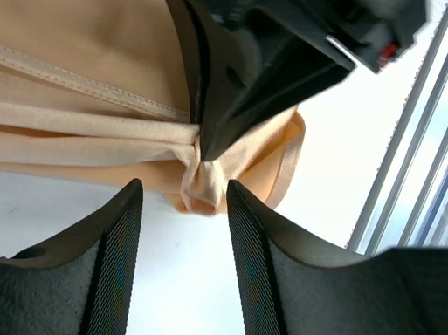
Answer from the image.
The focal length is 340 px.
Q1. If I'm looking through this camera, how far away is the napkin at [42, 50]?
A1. 15.6 cm

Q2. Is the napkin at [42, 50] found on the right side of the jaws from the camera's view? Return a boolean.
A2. false

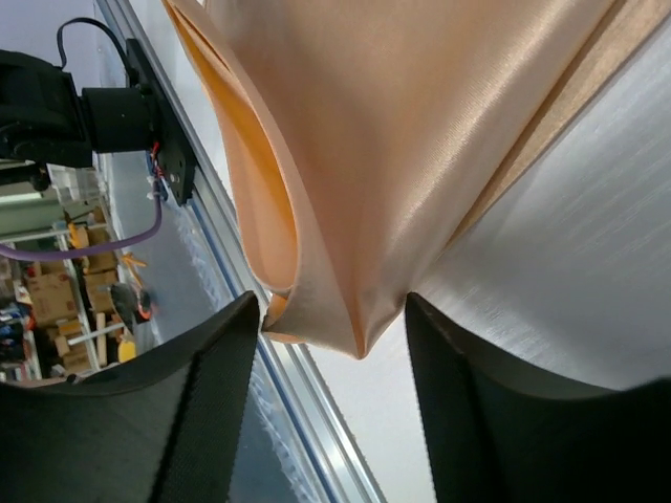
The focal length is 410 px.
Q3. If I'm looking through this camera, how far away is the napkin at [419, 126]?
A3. 14.7 cm

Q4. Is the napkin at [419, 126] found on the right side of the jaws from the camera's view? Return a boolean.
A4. true

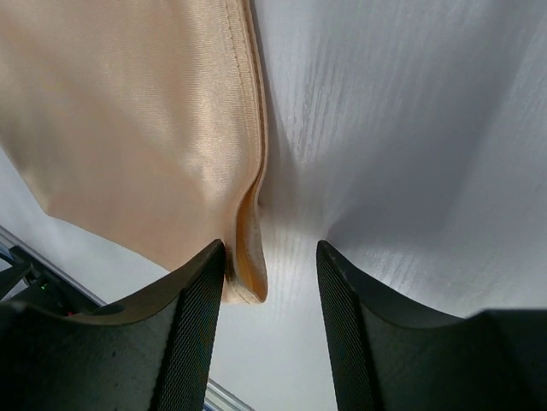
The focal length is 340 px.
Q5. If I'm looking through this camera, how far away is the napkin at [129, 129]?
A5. 17.4 cm

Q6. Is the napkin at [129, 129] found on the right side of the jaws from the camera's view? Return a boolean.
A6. false

